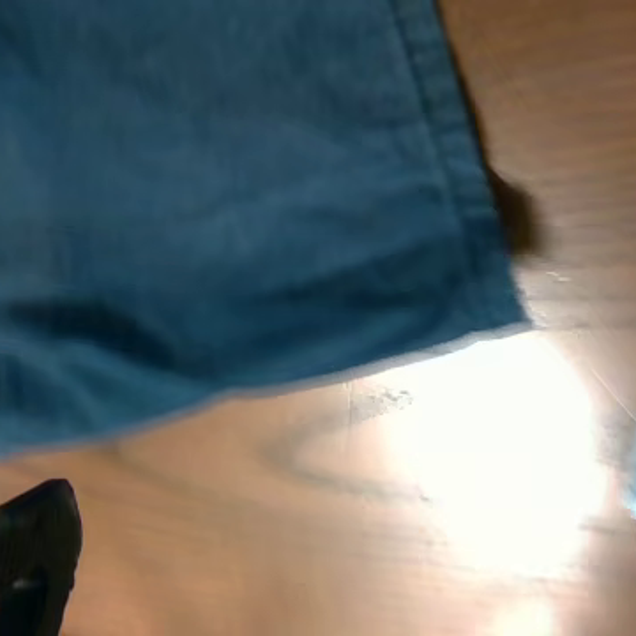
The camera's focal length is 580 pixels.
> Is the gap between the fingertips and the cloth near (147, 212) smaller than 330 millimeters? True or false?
True.
